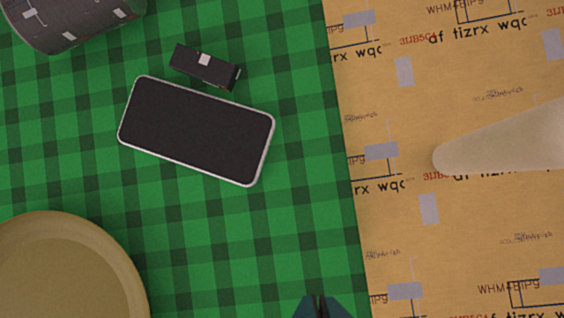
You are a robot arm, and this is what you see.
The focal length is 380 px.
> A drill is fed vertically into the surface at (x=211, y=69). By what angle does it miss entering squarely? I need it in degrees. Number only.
0
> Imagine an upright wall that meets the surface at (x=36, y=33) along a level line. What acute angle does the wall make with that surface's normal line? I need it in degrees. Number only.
55
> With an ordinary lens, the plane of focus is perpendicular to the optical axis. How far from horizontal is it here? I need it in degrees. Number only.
10
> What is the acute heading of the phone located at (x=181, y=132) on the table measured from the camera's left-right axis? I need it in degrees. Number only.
19
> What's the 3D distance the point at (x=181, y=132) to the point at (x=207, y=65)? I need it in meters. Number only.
0.070
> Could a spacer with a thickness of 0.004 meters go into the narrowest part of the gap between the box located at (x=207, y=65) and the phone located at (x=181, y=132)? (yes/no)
Yes.
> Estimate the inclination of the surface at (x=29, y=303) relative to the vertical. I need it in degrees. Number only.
90
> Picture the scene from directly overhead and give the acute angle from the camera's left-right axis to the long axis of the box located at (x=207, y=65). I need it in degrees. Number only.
23
